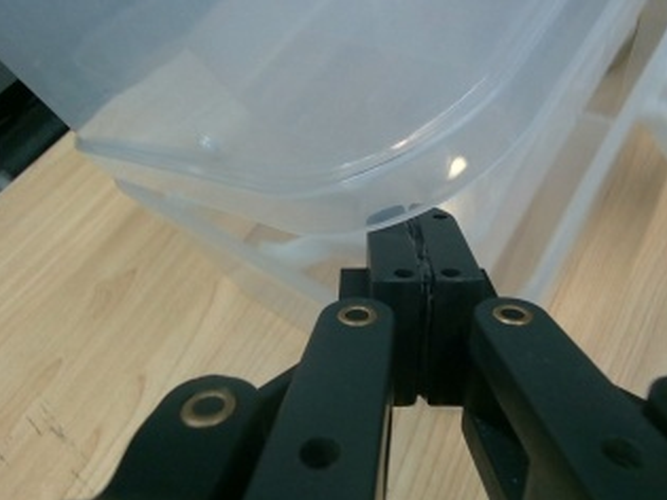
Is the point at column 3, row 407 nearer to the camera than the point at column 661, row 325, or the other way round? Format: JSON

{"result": "point at column 661, row 325"}

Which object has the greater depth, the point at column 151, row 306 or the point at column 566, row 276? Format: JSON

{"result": "point at column 151, row 306"}

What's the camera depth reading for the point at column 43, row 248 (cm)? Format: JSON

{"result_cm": 34.8}

